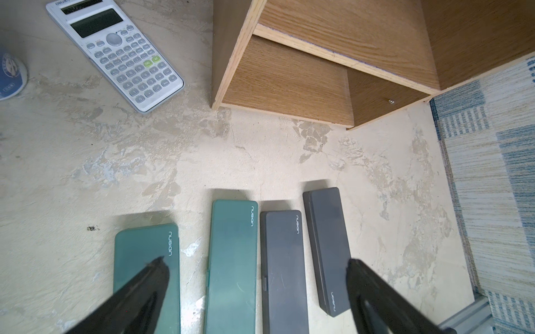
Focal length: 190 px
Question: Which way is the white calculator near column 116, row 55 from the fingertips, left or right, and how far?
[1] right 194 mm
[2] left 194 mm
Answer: [2] left 194 mm

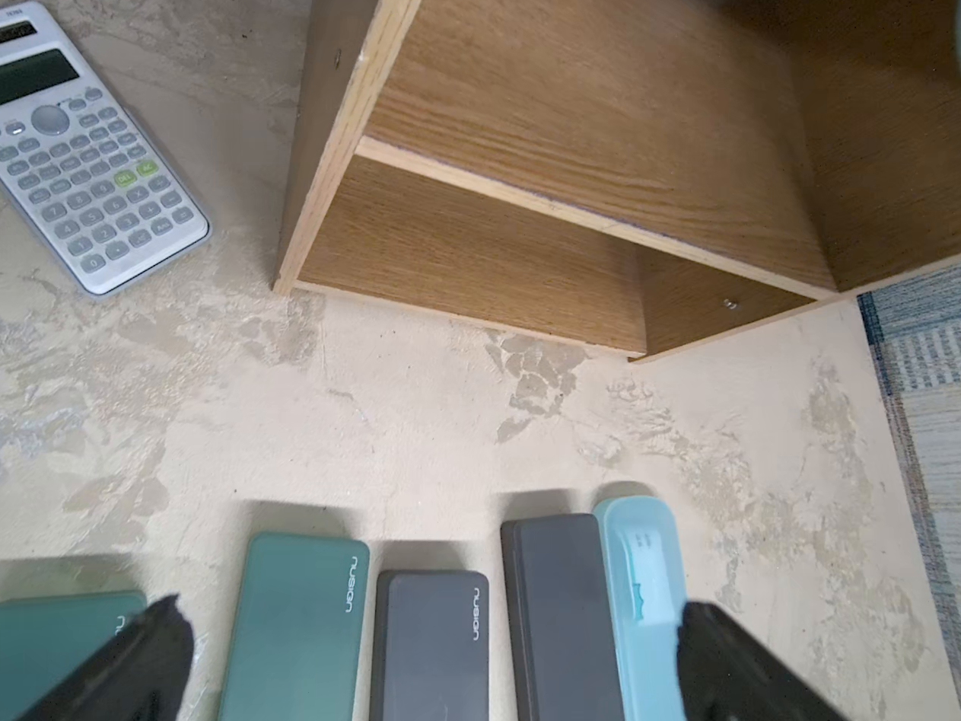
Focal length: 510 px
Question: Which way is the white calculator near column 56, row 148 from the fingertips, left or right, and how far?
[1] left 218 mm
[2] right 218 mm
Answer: [1] left 218 mm

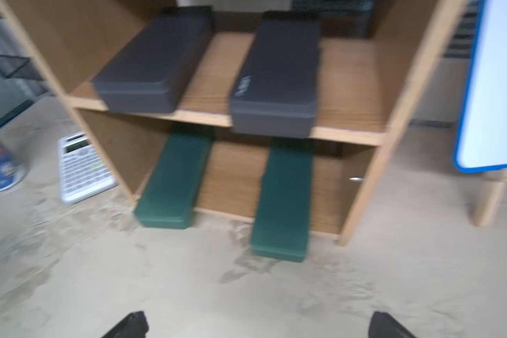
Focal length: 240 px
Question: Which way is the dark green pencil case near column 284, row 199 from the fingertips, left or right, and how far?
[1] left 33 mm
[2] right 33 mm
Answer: [2] right 33 mm

